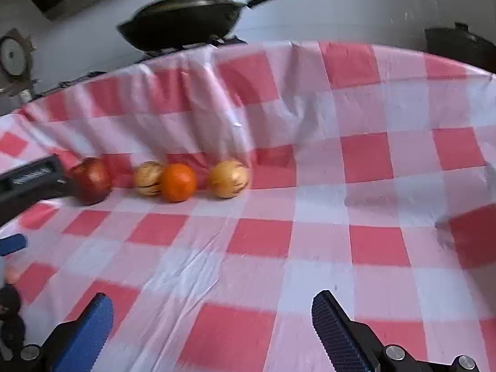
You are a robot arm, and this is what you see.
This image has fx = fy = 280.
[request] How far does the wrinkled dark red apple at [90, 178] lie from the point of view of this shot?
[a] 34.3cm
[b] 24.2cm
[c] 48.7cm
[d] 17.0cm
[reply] a
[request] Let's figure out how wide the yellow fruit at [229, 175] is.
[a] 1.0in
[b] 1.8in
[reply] b
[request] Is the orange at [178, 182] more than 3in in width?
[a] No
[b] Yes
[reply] a
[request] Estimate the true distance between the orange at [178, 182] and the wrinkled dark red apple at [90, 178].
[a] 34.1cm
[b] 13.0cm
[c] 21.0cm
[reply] b
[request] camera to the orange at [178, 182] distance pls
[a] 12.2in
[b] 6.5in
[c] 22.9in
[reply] a
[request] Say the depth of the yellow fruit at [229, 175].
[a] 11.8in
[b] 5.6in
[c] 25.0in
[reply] a
